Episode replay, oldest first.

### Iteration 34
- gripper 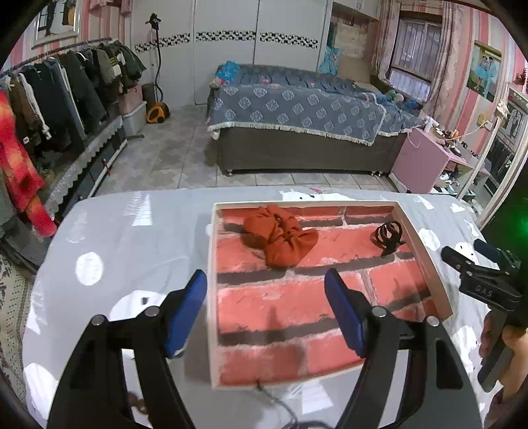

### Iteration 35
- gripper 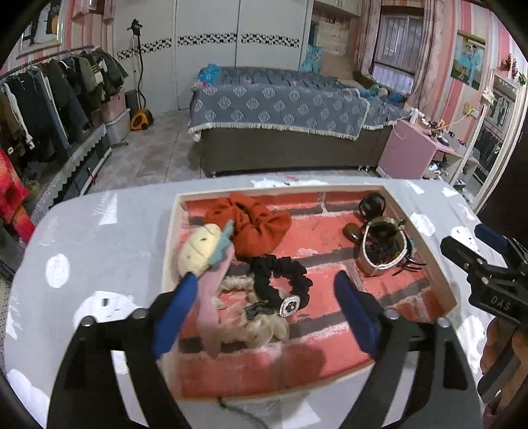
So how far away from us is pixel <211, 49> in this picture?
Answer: 7 ft
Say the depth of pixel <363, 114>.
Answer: 4 ft
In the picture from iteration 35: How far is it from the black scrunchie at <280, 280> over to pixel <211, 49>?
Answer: 11 ft
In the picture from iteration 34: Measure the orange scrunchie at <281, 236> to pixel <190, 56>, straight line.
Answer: 11 ft
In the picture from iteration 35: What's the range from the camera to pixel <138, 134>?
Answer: 7 ft
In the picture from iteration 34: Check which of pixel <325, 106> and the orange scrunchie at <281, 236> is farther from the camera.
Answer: pixel <325, 106>
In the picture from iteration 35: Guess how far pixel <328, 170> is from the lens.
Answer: 6 ft
